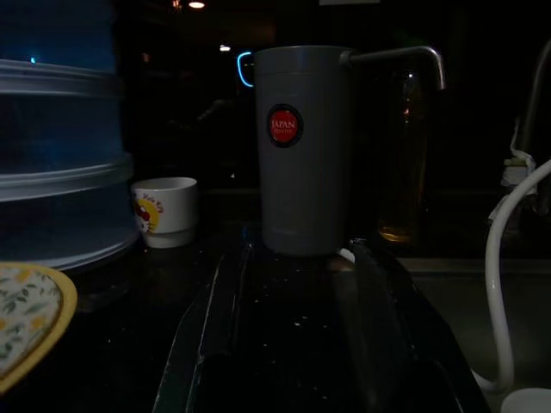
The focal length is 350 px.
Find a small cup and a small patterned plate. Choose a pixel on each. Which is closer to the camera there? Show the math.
Small cup: pixel (165, 201), depth: about 43.8 cm
Small patterned plate: pixel (37, 292), depth: about 26.5 cm
Comparison: 26.5 < 43.8
Answer: small patterned plate
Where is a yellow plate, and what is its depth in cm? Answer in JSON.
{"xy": [48, 339], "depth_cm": 21.4}
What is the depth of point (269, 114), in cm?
39.7
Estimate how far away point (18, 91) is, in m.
0.328
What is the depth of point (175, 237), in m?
0.456
